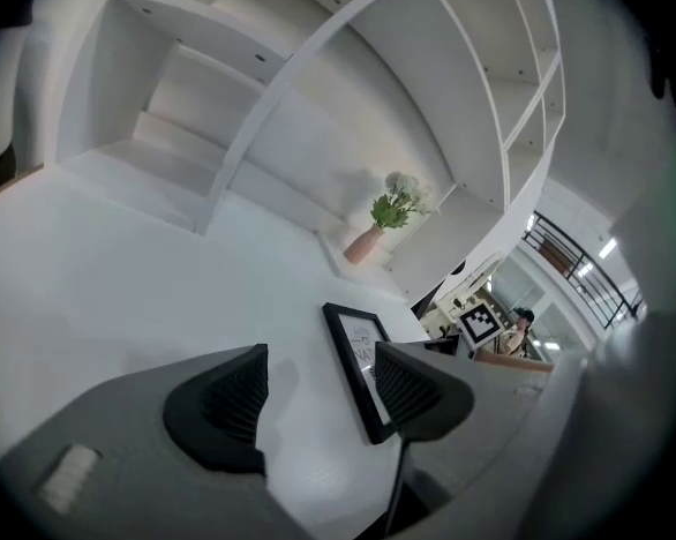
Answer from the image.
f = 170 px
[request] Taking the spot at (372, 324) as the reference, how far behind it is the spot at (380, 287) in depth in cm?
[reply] From the camera, the spot at (380, 287) is more distant than the spot at (372, 324) by 20.1 centimeters.
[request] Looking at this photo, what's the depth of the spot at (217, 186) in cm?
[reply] In this image, the depth of the spot at (217, 186) is roughly 16.8 centimeters.
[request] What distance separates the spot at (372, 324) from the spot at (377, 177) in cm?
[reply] Between the spot at (372, 324) and the spot at (377, 177), the distance is 43.9 centimeters.
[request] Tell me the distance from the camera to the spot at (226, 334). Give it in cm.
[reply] As far as I can tell, the spot at (226, 334) is 14.3 centimeters from the camera.
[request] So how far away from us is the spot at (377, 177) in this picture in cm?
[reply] From the viewpoint of this photo, the spot at (377, 177) is 50.6 centimeters away.
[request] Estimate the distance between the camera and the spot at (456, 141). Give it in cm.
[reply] From where the picture was taken, the spot at (456, 141) is about 39.2 centimeters away.
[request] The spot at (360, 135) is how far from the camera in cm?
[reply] The distance between the lens and the spot at (360, 135) is 40.0 centimeters.
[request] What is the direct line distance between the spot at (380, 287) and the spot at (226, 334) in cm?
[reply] Measured point to point, the spot at (380, 287) and the spot at (226, 334) are 46.4 centimeters apart.
